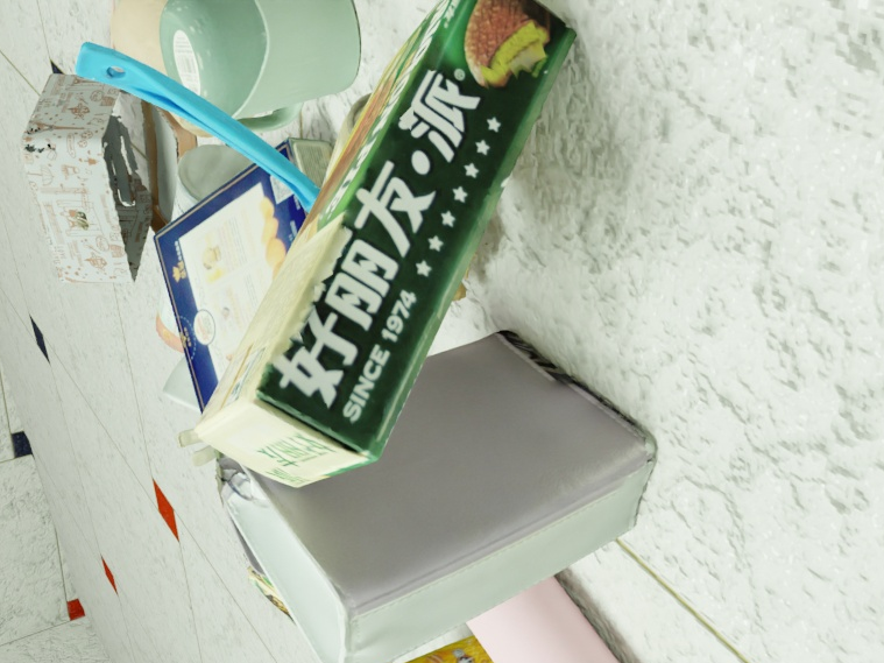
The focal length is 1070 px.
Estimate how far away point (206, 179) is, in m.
0.918
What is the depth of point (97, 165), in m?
0.989
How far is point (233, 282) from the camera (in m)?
0.773
